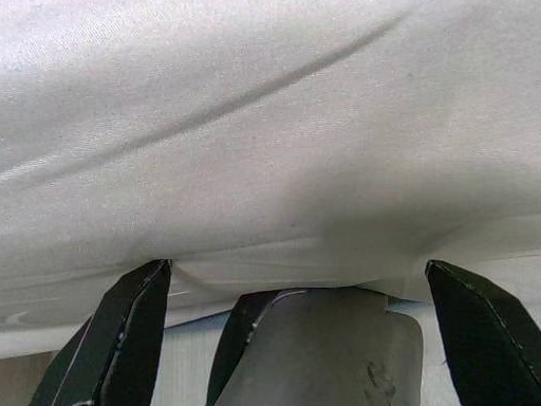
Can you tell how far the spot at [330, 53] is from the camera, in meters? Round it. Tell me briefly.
Looks like 0.06m.

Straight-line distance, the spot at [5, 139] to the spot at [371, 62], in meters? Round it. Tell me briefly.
Looks like 0.06m.

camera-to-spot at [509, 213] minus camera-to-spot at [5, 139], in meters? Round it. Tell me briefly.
The gap is 0.03m.

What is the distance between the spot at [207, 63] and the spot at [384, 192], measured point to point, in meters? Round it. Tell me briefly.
The distance is about 0.04m.

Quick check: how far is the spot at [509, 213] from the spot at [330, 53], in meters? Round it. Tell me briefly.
Close to 0.06m.

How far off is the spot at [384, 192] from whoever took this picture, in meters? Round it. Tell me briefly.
About 0.09m from the camera.

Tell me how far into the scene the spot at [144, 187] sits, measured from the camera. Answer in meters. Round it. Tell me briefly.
Close to 0.08m.

